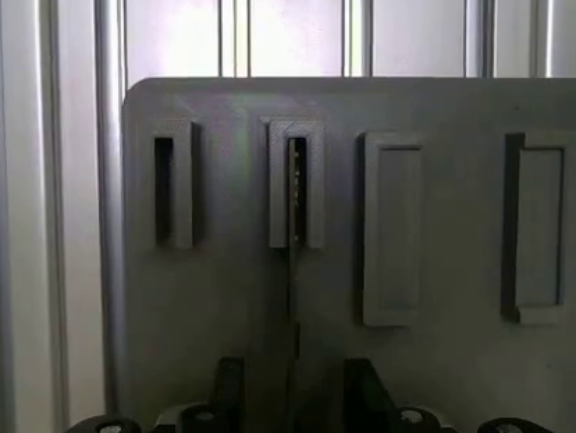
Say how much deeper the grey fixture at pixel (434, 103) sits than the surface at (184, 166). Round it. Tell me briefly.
Roughly 3 cm farther from the camera.
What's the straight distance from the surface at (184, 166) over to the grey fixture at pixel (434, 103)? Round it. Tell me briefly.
Looks like 8 cm.
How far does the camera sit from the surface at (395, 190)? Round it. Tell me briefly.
Estimated at 17 cm.
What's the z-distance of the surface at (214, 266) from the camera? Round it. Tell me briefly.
Somewhere near 17 cm.
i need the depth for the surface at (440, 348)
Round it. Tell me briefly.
Its depth is about 18 cm.
